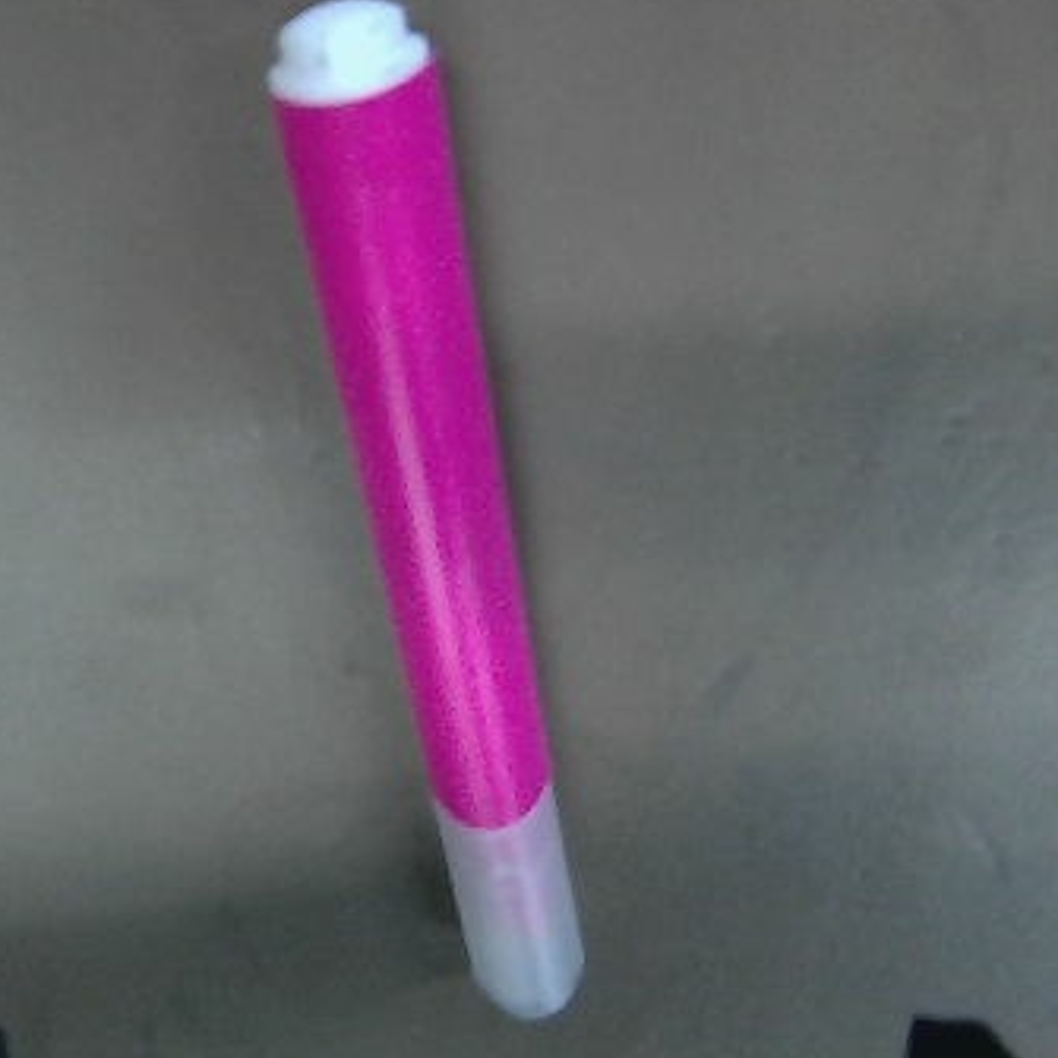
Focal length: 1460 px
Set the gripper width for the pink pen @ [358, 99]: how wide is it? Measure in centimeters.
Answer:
1.5 centimeters
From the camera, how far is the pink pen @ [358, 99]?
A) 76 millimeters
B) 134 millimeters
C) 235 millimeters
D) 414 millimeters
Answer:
B)
